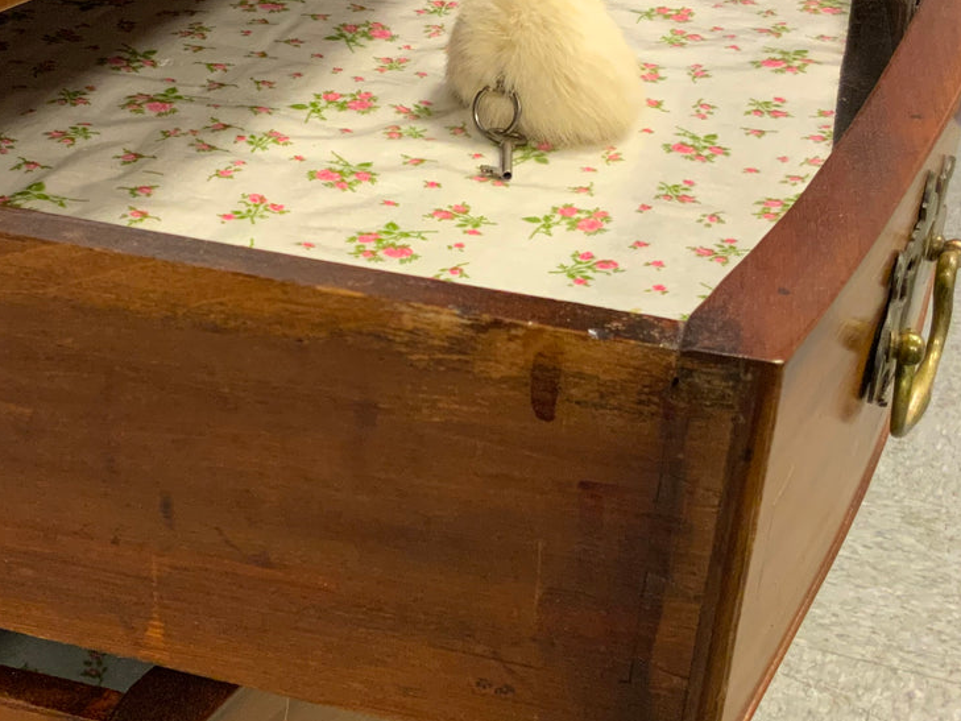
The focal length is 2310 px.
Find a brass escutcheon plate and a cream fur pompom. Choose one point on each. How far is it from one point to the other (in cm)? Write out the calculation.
Brass escutcheon plate: pixel (906, 285), depth ≈ 79.2 cm
Cream fur pompom: pixel (545, 52), depth ≈ 95.6 cm
Gap across the image ≈ 15.1 cm
Depth gap = 95.6 − 79.2 = 16.4 cm
Distance = √(gap across the image² + depth gap²) = √(15.1² + 16.4²) = 22.3 cm
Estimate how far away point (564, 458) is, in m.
0.662
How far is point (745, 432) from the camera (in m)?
0.643
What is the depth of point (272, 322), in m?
0.674
